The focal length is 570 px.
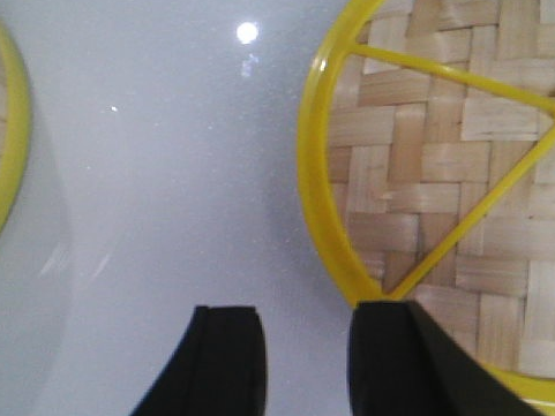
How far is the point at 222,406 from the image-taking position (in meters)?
0.083

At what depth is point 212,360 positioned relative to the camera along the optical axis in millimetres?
94

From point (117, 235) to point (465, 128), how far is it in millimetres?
170

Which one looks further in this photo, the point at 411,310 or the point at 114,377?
the point at 114,377

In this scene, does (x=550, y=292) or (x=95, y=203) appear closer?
(x=550, y=292)

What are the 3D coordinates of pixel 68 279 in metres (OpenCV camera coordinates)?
(-0.101, 0.035, 0.282)

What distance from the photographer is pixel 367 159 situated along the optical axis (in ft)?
0.781

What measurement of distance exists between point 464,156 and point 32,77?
227mm

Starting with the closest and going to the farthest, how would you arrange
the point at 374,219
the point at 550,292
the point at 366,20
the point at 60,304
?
the point at 550,292, the point at 374,219, the point at 366,20, the point at 60,304

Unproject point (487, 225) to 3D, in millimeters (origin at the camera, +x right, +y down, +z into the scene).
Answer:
(81, 7, 216)

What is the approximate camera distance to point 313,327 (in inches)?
10.03

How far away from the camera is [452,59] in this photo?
0.231 meters

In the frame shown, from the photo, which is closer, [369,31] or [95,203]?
[369,31]

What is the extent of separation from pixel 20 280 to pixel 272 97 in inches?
6.03

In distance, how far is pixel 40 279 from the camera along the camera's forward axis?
28.4 cm

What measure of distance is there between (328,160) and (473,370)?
165 millimetres

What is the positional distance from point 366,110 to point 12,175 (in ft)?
0.582

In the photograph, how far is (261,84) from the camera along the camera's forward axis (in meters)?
0.282

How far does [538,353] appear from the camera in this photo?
0.698ft

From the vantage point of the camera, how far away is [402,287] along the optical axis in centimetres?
22.8

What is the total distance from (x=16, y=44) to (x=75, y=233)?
0.372 ft

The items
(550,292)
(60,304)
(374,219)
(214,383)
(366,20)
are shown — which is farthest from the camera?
(60,304)

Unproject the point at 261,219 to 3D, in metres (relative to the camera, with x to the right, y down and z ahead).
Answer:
(-0.008, 0.005, 0.269)
